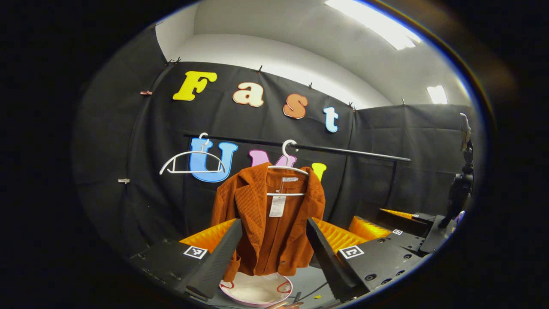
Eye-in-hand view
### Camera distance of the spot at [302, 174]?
It's about 44.3 cm away.

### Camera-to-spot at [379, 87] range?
Its depth is about 183.7 cm.

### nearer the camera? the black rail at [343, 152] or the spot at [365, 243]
The closer one is the spot at [365, 243].

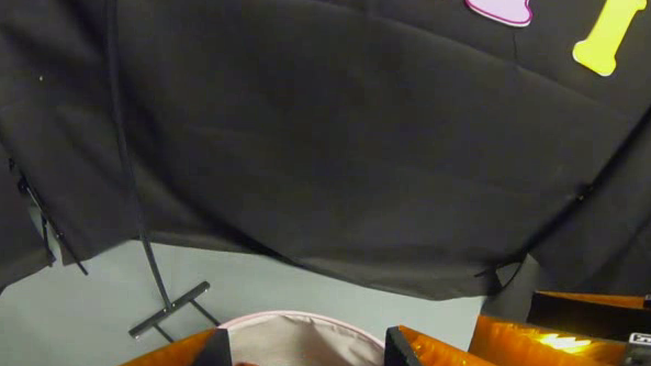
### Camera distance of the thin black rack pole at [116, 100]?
It's about 44.6 cm away.

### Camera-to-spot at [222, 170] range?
Its depth is about 85.8 cm.

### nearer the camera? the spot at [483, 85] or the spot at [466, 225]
The closer one is the spot at [483, 85].

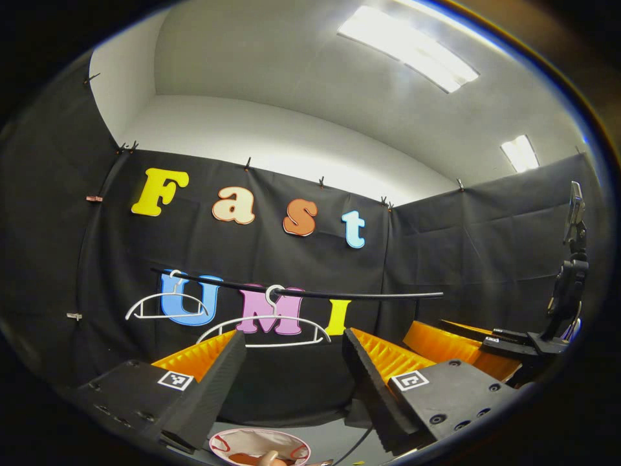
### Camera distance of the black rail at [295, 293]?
It's about 46.5 cm away.

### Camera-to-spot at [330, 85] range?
Its depth is about 167.8 cm.

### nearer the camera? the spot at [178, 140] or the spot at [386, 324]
The closer one is the spot at [386, 324].

